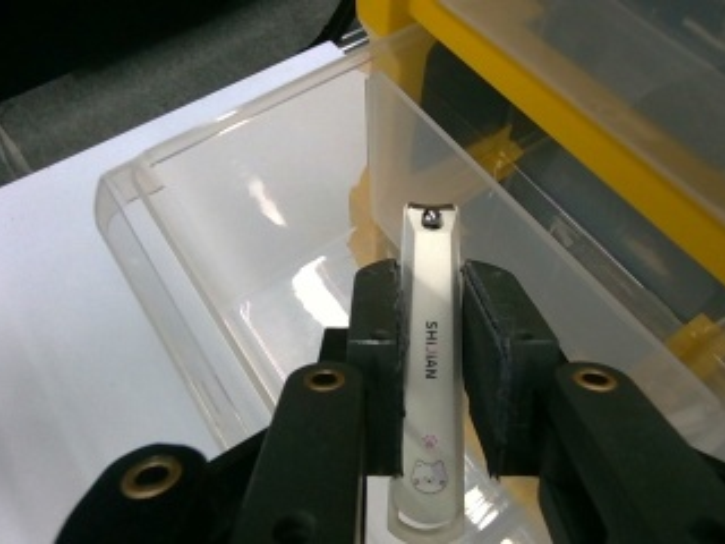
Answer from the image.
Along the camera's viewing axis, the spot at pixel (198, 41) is 130.7 cm out.
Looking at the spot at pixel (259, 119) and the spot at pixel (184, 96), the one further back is the spot at pixel (184, 96).
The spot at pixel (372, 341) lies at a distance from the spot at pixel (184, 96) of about 131.4 cm.
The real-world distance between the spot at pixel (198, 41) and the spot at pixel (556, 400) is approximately 146.0 cm.
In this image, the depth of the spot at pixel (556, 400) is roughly 6.7 cm.
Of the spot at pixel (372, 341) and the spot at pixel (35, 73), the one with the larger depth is the spot at pixel (35, 73).
